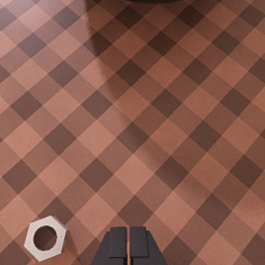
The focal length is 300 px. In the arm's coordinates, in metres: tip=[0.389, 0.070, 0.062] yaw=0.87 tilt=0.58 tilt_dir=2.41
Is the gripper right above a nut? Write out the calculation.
Nut: pixel (35, 233)
Spot straight below the gripper: (125, 234)
Error right in the picture ≈ -0.048 m
Error up in the picture ≈ 0.001 m
Picture right, in the arm's axes = (cos(yaw), sin(yaw)) = (cos(0.87), sin(0.87)) = (0.645, 0.764)
Picture up, in the arm's axes = (-sin(yaw), cos(yaw)) = (-0.764, 0.645)
Move = error right × picture right + error up × picture up = -0.048 × (0.645, 0.764) + 0.001 × (-0.764, 0.645) = (-0.032, -0.036) m
Goal = tip + move = (0.389, 0.070) + (-0.032, -0.036) = (0.357, 0.034) m
Distance to move = √((-0.032)² + (-0.036)²) = 0.048 m
Lined up (within 0.02 m)? 0.048 ≥ 0.02, so no
